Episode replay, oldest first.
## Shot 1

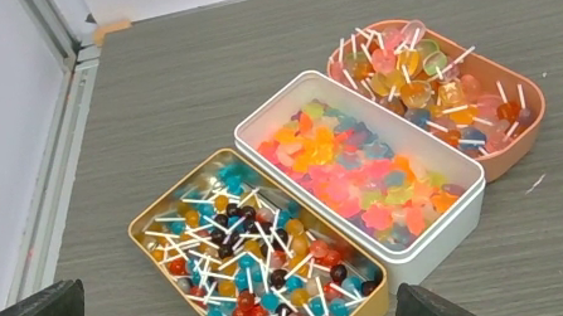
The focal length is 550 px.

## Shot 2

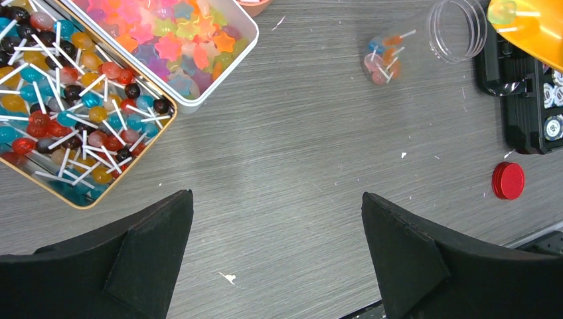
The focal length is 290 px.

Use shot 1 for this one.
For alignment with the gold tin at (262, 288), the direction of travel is right.
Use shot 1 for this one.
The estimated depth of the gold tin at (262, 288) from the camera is forty-three centimetres.
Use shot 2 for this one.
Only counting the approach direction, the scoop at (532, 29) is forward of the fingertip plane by seventeen centimetres.
